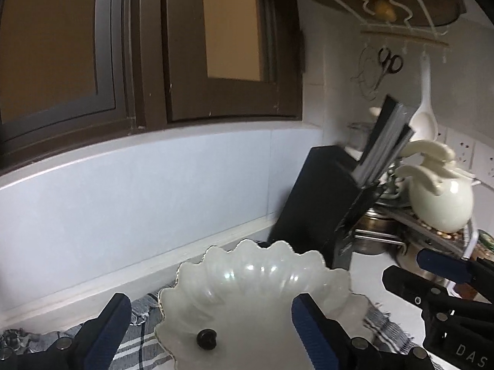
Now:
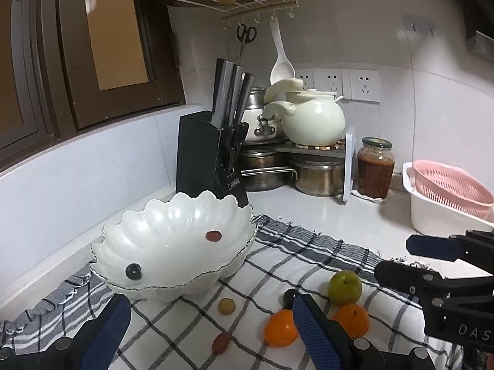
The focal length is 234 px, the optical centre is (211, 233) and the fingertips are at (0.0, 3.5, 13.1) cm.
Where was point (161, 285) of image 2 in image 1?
[237, 368]
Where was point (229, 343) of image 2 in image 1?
out of view
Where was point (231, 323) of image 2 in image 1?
out of view
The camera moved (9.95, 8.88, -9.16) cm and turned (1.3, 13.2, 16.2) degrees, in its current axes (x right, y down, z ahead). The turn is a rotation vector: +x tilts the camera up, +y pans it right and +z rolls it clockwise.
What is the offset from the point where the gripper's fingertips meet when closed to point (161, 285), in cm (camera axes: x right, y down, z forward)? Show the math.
Match in image 1: (237, 368)
Lens distortion: too large to triangulate
Depth ~ 35.7 cm
Right of the camera ~ -7.8 cm
Down from the camera ~ 8.2 cm
From the fingertips = (right, down, depth) - fingertips = (-7.8, 8.2, 35.7) - (0.0, 3.5, 13.1) = (-7.8, 4.7, 22.6) cm
Would closing now pinch that exact spot? no
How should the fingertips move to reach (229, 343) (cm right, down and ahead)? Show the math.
Match in image 1: out of view, so can't triangulate
Depth ~ 26.1 cm
Right of the camera ~ 2.2 cm
Down from the camera ~ 13.3 cm
From the fingertips = (right, down, depth) - fingertips = (2.2, 13.3, 26.1) - (0.0, 3.5, 13.1) = (2.2, 9.8, 13.0) cm
Would closing now pinch that exact spot? no
